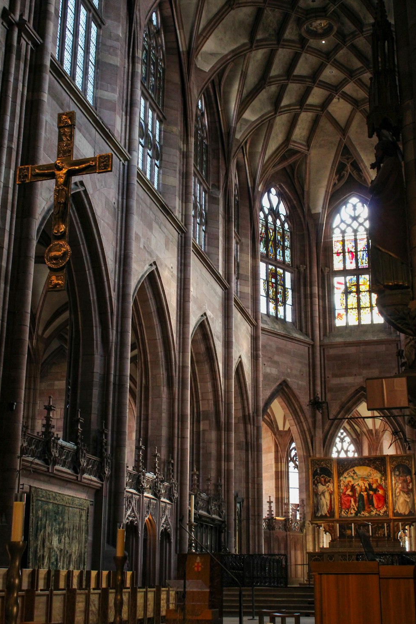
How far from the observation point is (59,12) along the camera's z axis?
615 inches

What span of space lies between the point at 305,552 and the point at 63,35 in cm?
2196

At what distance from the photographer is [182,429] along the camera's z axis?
19947 mm

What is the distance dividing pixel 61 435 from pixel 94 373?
10.0m

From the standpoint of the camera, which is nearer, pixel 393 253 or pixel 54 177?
pixel 54 177

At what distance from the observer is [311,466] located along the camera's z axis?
21.5 m

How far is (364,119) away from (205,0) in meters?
10.7

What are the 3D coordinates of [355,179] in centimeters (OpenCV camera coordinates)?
(652, -585, 3391)

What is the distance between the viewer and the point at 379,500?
2050 centimetres

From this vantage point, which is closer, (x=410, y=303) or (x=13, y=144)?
(x=410, y=303)

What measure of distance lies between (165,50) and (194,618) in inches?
685

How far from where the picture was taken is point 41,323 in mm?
24607

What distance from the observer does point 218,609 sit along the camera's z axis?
11.6 m

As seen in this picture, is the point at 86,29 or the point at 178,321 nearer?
the point at 86,29

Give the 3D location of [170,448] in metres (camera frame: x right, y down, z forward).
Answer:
(-0.95, 3.46, 19.50)

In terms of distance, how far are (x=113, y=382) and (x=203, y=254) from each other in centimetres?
822

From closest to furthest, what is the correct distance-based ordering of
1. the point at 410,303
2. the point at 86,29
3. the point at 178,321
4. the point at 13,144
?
the point at 410,303, the point at 13,144, the point at 86,29, the point at 178,321

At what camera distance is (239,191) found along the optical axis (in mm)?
30157

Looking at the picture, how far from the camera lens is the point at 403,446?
31.7 m

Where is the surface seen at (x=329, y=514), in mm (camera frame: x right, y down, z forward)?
(3289, 5491, 20788)

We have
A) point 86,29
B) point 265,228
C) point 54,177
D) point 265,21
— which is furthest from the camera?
point 265,228

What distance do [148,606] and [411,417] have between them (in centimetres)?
472

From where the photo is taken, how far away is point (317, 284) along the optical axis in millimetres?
33080
